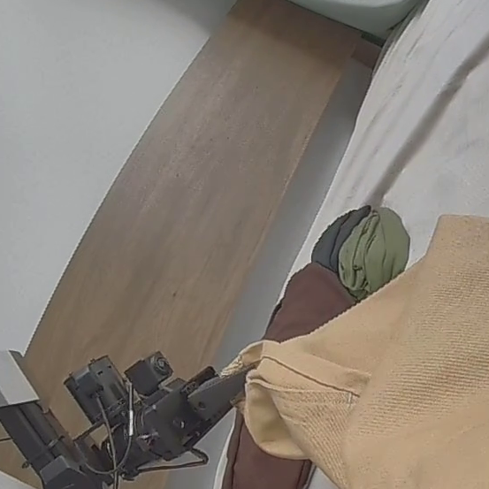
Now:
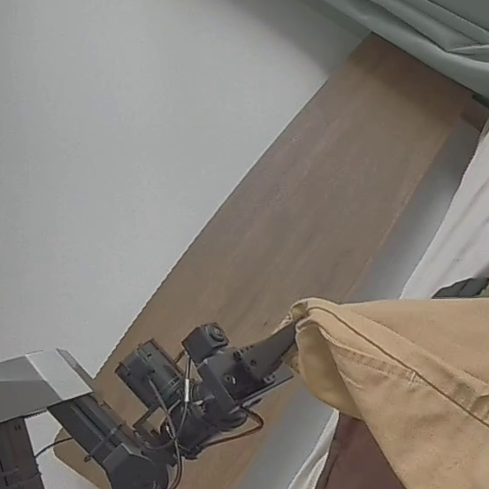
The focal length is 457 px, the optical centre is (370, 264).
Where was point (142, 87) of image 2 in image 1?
[21, 78]
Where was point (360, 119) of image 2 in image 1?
[246, 74]
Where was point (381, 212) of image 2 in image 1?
[278, 165]
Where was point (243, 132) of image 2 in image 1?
[128, 105]
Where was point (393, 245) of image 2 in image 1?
[298, 197]
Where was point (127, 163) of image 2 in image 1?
[15, 156]
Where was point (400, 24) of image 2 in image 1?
out of view
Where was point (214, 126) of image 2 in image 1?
[98, 105]
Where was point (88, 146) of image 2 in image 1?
out of view
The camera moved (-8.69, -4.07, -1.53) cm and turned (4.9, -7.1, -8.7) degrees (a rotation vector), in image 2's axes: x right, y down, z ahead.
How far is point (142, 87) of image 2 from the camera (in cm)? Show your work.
Match in image 1: (21, 78)
Lens distortion: too large to triangulate
Estimated depth ≈ 115.9 cm
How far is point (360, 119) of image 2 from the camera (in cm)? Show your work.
Match in image 1: (246, 74)
Lens distortion: too large to triangulate
Estimated depth ≈ 128.1 cm
